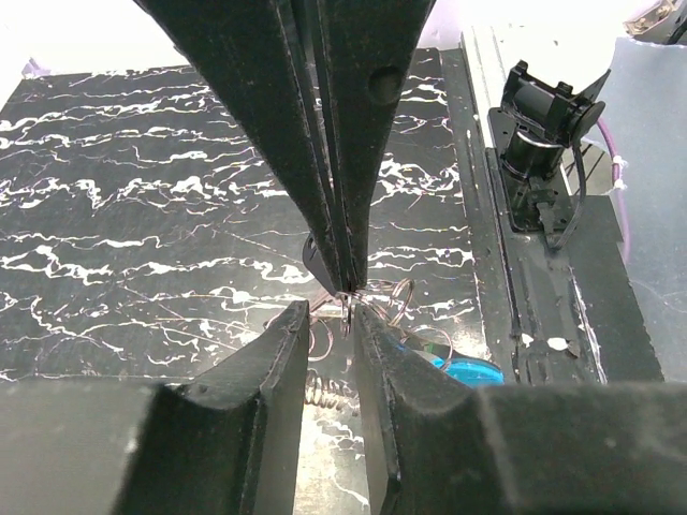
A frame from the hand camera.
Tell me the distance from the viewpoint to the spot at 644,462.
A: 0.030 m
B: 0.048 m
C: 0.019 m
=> A
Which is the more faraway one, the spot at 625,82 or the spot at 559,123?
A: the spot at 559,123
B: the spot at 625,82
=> B
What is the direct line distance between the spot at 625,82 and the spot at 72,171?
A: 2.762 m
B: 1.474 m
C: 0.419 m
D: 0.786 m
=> D
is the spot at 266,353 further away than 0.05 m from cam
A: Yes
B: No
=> A
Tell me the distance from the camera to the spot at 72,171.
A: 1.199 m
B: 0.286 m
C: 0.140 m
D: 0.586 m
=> D
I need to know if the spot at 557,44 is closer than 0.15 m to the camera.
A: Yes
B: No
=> B
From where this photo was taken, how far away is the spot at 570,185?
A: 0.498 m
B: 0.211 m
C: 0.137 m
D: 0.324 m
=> A
